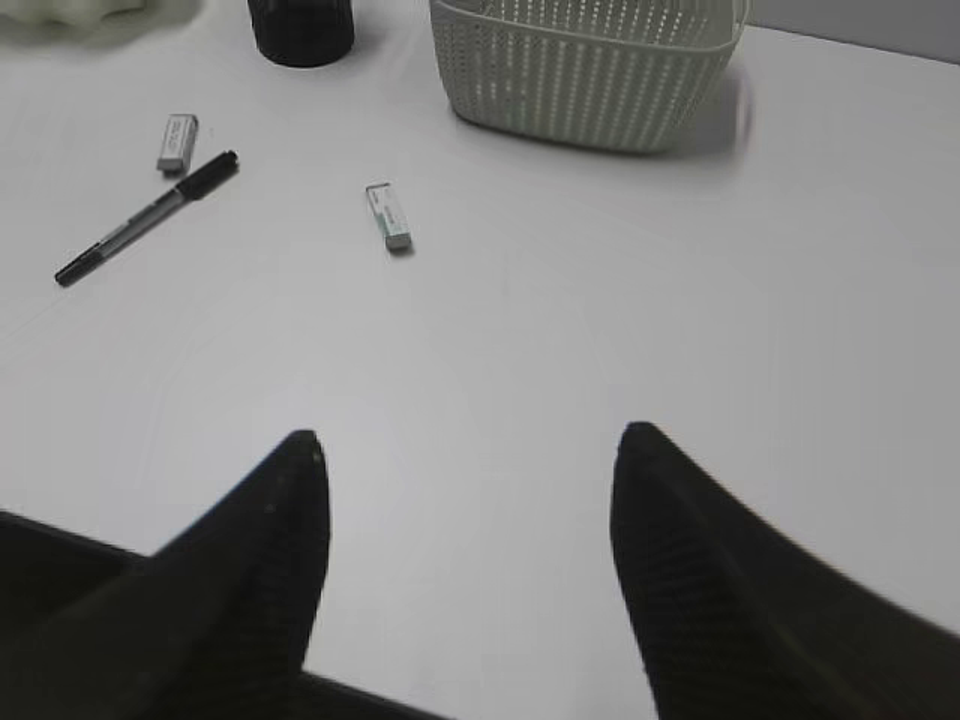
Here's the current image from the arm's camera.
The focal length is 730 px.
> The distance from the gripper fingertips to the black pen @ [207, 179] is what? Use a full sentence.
Distance from the claw tips to the black pen is estimated at 419 millimeters.
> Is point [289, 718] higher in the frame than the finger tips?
No.
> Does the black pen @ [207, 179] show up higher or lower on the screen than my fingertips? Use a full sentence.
In the picture, the black pen @ [207, 179] appears higher than the fingertips.
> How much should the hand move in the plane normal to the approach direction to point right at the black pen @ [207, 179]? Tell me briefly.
Move 167 millimeters left and 35 millimeters down.
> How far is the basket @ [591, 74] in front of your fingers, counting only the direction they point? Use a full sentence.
Only counting the approach direction, the basket is forward of the fingertip plane by 394 millimeters.
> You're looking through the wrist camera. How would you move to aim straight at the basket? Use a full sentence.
Along its own axes, the gripper should go toward the basket by 81 millimeters right and 29 millimeters up.
